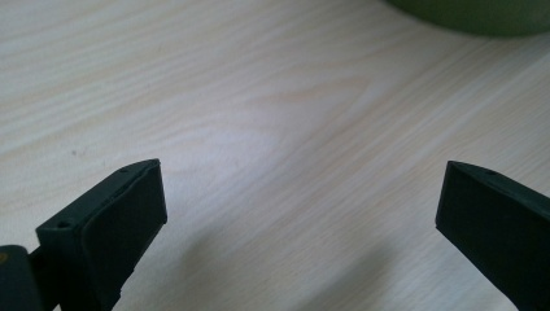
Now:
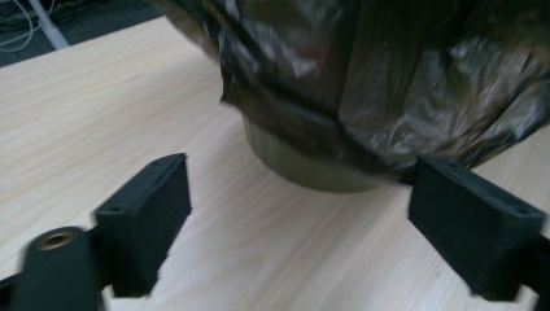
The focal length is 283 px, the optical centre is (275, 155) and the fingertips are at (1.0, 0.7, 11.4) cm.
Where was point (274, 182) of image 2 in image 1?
[382, 11]
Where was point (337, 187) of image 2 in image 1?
[470, 27]
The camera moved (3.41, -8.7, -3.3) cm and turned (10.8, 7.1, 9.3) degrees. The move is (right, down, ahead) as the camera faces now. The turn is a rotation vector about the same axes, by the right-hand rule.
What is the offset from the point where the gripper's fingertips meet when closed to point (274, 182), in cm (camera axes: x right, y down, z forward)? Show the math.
Match in image 1: (382, 11)
Lens distortion: small
Corrected for the turn = (382, 11) rotated by (-10.8, -7.1, -9.3) degrees = (320, 65)
Disparity in y = 65 - 182 = -117 px
Pixels from centre = 65 - 155 = -90 px
Depth = (focal length * move down - pixels from centre * move ahead) / disparity = (283 * (-8.7) - (-90) * (-3.3)) / (-117) = (-2462.1 - 297) / (-117) = -2759.1 / (-117) = 23.6 cm
Right of the camera = (x - centre x) * depth / focal length = (274 - 275) * 23.6 / 283 = -0.1 cm
Down from the camera = (y - centre y) * depth / focal length = (182 - 155) * 23.6 / 283 = 2.3 cm
From the fingertips = (right, down, depth) - fingertips = (-0.1, 2.3, 23.6) - (1.0, 0.7, 11.4) = (-1.1, 1.6, 12.2) cm
Between the fingers? no
